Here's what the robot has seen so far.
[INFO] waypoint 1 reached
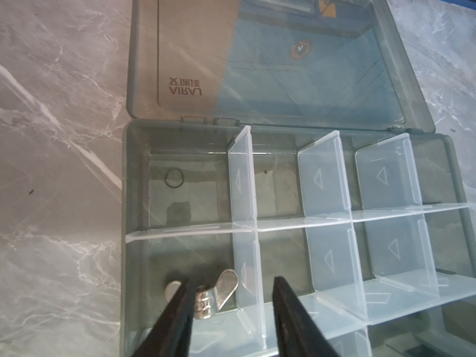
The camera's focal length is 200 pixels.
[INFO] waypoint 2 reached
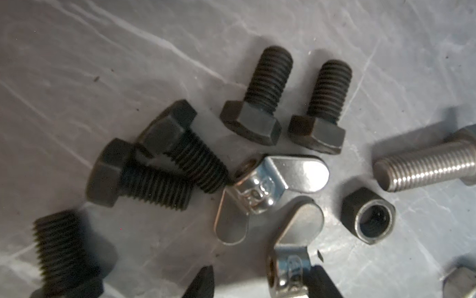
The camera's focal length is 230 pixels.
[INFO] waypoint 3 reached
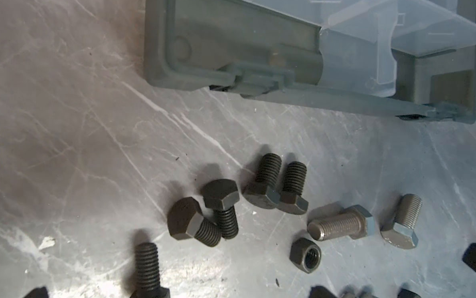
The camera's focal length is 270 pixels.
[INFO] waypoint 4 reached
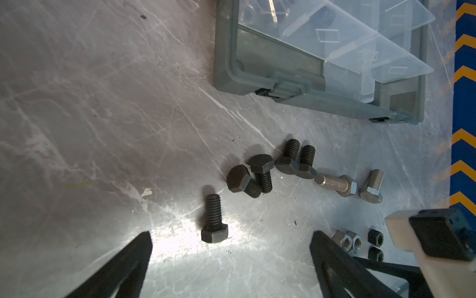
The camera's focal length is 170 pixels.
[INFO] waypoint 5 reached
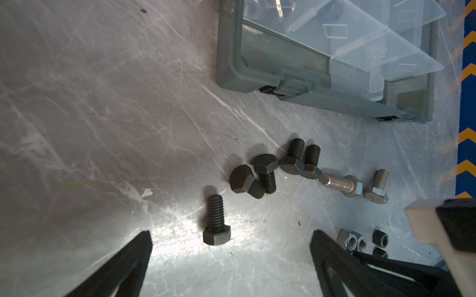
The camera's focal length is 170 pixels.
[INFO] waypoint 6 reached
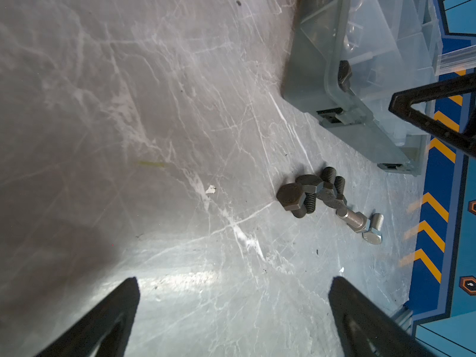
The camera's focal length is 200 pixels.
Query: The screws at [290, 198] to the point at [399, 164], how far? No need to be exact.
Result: roughly 220 millimeters
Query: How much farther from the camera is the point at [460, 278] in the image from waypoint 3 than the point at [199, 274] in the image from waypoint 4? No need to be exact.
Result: 244 millimeters
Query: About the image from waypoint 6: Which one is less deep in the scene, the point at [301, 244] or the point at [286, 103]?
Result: the point at [286, 103]
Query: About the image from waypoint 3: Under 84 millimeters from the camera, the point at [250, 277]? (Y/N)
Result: N
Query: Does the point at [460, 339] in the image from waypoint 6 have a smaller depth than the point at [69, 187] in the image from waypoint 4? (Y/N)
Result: N
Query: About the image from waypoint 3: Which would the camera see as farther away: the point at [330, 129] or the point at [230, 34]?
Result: the point at [330, 129]
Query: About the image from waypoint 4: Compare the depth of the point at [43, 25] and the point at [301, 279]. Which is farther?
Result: the point at [301, 279]
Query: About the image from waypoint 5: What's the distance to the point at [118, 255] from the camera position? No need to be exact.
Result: roughly 74 millimeters
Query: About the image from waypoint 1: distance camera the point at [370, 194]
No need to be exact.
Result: roughly 208 millimeters
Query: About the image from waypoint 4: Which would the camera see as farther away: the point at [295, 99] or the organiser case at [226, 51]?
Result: the point at [295, 99]
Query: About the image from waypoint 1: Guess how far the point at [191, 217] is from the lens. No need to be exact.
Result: roughly 167 millimeters
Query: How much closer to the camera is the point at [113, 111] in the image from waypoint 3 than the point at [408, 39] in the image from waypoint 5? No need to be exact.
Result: 51 millimeters
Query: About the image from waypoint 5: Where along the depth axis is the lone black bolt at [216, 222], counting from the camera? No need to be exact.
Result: roughly 136 millimeters
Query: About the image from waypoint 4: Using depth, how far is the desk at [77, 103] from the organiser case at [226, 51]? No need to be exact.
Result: roughly 105 millimeters
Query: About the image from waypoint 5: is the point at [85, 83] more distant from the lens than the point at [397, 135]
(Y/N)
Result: N
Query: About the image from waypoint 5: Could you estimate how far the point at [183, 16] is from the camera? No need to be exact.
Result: roughly 133 millimeters
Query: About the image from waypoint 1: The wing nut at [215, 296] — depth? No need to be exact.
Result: roughly 143 millimeters
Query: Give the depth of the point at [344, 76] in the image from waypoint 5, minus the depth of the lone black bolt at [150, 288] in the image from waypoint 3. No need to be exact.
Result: 44 millimeters
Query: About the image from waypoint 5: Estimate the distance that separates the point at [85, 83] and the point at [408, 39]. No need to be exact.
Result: roughly 321 millimeters
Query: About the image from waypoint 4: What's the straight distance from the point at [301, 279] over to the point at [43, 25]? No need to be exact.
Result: roughly 320 millimeters
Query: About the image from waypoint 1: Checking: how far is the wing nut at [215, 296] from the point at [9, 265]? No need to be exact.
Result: roughly 140 millimeters
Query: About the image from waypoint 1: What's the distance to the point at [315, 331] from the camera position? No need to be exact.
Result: roughly 64 millimeters
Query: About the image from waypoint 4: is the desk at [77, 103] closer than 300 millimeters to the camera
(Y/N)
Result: Y
